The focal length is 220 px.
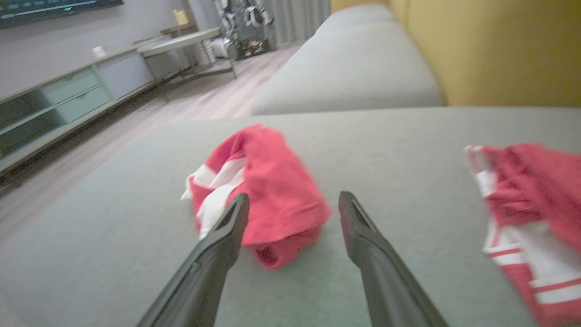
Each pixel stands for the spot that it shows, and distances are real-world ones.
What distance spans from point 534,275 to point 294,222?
0.617 ft

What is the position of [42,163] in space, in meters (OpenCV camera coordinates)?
(-1.957, -0.142, 1.670)

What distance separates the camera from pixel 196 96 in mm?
2138

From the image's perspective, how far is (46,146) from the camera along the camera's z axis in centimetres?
157.3

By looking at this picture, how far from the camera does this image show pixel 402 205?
24.0cm

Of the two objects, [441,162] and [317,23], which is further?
[317,23]

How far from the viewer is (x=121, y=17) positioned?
2326 mm

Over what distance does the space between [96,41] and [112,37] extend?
0.201 metres

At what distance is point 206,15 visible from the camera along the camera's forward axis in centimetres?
348.7

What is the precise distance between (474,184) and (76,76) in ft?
8.359

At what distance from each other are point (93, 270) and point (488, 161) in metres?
0.489

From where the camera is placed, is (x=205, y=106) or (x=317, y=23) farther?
(x=317, y=23)

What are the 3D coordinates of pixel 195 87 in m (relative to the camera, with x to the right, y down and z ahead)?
(-1.022, -1.014, 2.384)

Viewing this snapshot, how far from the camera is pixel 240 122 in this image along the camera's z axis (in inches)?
20.08

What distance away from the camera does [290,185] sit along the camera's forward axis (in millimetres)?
177

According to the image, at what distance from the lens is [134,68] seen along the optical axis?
2167 mm

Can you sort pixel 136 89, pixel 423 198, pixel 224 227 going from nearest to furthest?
pixel 224 227, pixel 423 198, pixel 136 89

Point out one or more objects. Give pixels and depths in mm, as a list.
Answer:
- low cabinet (68,95): 1655 mm
